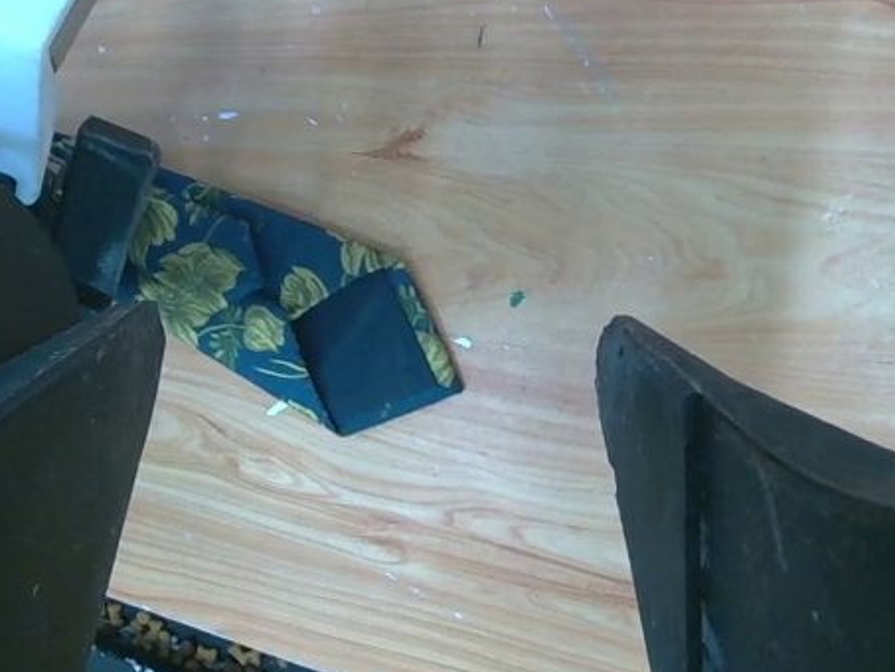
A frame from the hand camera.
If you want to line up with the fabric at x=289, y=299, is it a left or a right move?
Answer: left
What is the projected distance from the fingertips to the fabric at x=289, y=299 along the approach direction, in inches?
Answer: 3.7 inches
